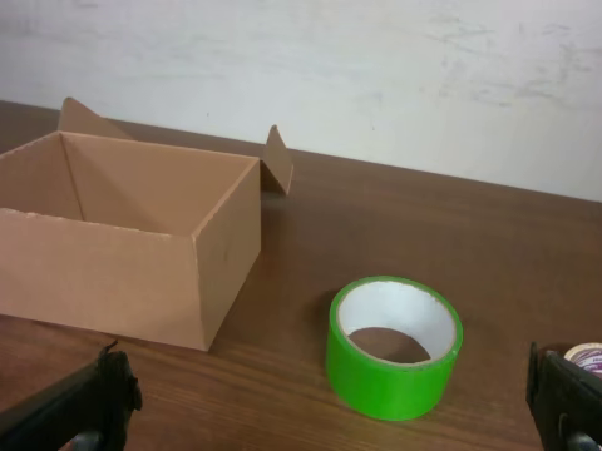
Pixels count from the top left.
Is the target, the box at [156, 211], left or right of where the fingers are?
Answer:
left
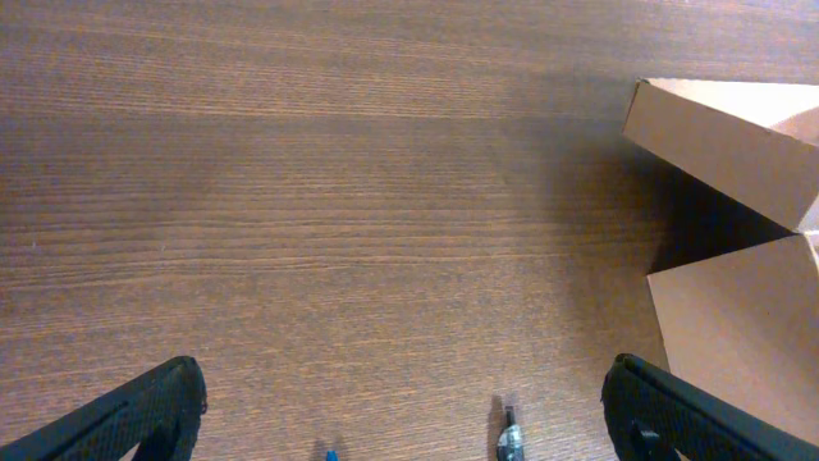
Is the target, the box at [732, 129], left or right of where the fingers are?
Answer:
right
